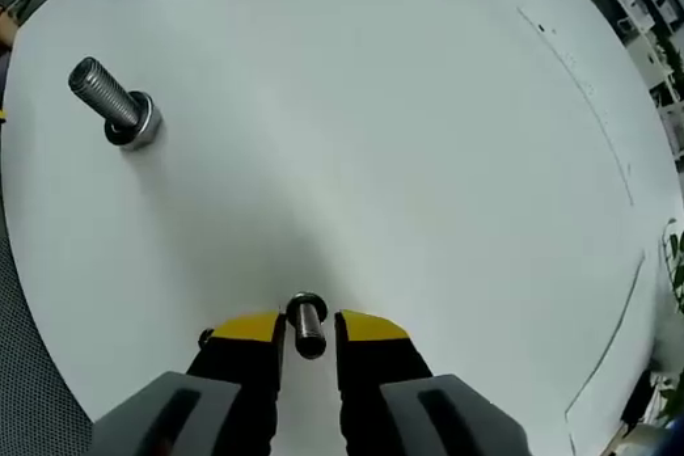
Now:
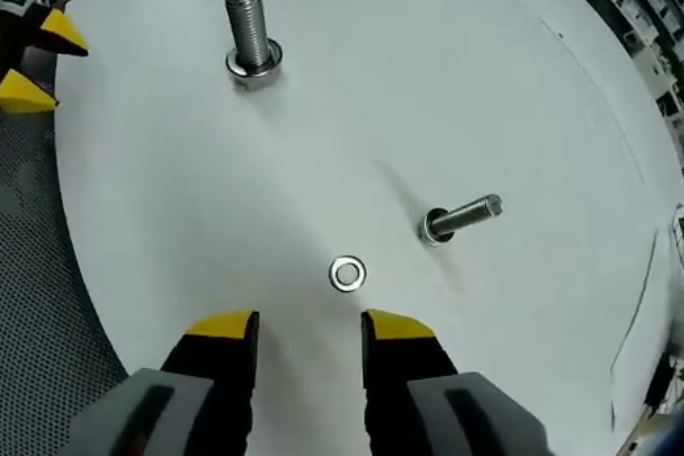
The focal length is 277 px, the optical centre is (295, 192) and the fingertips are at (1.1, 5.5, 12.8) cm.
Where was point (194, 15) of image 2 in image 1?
[124, 39]
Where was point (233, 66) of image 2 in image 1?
[113, 128]
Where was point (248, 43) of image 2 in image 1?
[113, 110]
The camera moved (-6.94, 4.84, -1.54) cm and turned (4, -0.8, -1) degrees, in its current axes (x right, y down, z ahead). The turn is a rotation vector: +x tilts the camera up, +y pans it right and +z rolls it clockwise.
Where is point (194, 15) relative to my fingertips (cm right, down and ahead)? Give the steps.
Same point in image 1: (124, 39)
Lens distortion: too large to triangulate
Depth by eye ≈ 20.2 cm
Right of the camera ≈ -9.2 cm
Down from the camera ≈ -16.1 cm
Offset = (right, down, depth) - fingertips = (-9.2, -16.1, 20.2) - (1.1, 5.5, 12.8) = (-10.3, -21.6, 7.4) cm
Is that point where the fingertips would close? no
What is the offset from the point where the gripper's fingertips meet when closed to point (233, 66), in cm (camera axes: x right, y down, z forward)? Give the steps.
Same point in image 1: (113, 128)
Lens distortion: too large to triangulate
Depth by eye ≈ 16.0 cm
Right of the camera ≈ -3.9 cm
Down from the camera ≈ -8.0 cm
Offset = (right, down, depth) - fingertips = (-3.9, -8.0, 16.0) - (1.1, 5.5, 12.8) = (-5.0, -13.5, 3.2) cm
Is that point where the fingertips would close? no
